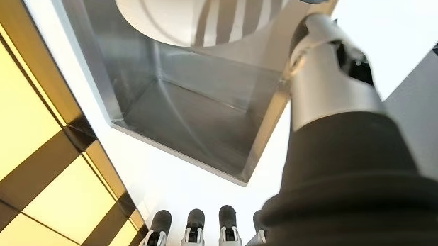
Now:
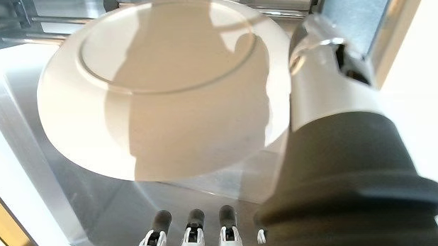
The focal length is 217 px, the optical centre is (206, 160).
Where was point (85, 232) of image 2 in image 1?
[122, 114]
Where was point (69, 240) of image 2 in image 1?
[111, 118]
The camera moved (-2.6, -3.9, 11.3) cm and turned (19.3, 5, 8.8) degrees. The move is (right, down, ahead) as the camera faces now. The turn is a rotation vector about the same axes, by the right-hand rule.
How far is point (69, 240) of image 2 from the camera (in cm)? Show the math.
Same point in image 1: (111, 118)
Lens distortion: small
Without the rotation = (111, 118) rotated by (-19.3, -5, -8.8) degrees = (87, 209)
Disparity in y = 209 - 240 = -31 px
Pixels from centre = 209 - 160 = 49 px
Depth = (focal length × move down - pixels from centre × move ahead) / disparity = (217 × (-3.9) - 49 × 11.3) / (-31) = (-846.3 - 553.7) / (-31) = -1400 / (-31) = 45.2 cm
